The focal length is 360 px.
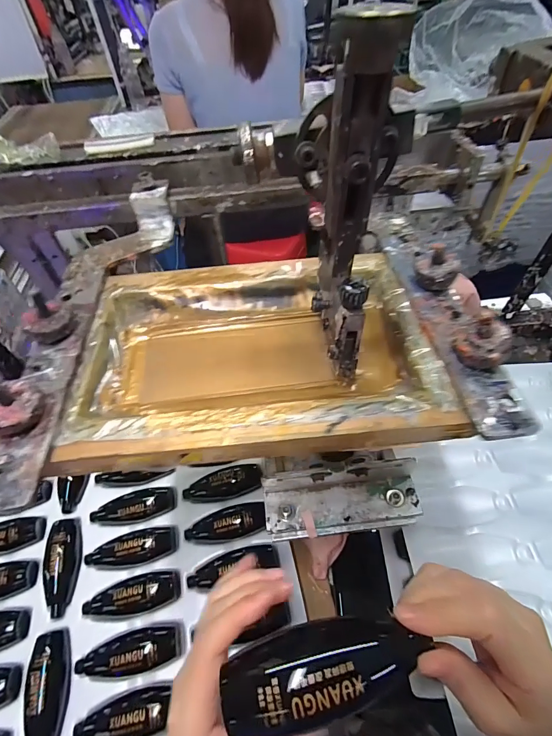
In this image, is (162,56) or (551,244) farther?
(162,56)

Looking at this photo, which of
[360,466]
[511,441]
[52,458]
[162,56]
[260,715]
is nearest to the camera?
[260,715]

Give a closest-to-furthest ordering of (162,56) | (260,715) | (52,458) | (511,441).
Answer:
(260,715)
(52,458)
(511,441)
(162,56)

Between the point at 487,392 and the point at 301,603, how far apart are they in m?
0.315

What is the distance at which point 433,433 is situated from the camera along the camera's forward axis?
0.204 m

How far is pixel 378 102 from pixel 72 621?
534mm

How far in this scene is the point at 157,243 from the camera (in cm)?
31.1

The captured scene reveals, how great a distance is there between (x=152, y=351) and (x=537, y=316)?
0.632m

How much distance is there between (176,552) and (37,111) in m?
2.329

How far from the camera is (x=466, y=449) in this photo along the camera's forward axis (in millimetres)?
441

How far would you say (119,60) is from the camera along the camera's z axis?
151.2 centimetres

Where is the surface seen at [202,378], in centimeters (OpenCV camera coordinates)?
(-5.2, 0.8, 25.9)

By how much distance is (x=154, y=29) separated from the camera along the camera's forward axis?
0.911 m

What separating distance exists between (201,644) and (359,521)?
17.3 cm

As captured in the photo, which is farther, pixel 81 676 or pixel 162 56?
pixel 162 56

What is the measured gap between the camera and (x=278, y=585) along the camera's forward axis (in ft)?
0.685

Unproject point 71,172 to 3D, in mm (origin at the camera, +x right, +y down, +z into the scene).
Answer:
(-189, -181, 334)

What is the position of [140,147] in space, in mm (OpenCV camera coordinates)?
(-130, -212, 346)

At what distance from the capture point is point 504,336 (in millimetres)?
203

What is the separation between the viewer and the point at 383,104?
0.496ft

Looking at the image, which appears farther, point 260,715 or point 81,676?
point 81,676

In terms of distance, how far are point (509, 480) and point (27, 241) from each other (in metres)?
0.596

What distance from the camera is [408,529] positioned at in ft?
1.243
